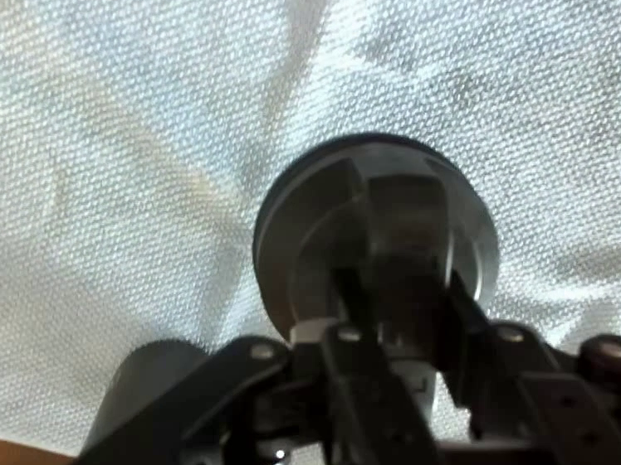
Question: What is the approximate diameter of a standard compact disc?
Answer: About 12 centimetres.

Question: In this photo, does the point located at <318, 205> lie less than 40 centimeters from the point the shot was taken from?
Answer: Yes.

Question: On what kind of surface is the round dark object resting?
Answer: It is resting on a pale, textured, woven-looking cloth with some wrinkles.

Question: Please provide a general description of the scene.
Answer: A dark, round, glossy object is seen on a wrinkled, light-coloured fabric. Black mechanical gripper parts extend across the lower part of the view and partly cover the object. Another dark, rounded form is partly visible at the lower left.

Question: From where this photo was taken, how far away is the point at <108, 401>?
Answer: Depth: 37.9 centimeters.

Question: What's the camera's distance to the point at <19, 152>?
Answer: Somewhere near 36.3 centimeters.

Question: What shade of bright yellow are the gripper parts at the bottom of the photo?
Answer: The gripper parts are not bright yellow; they are black.

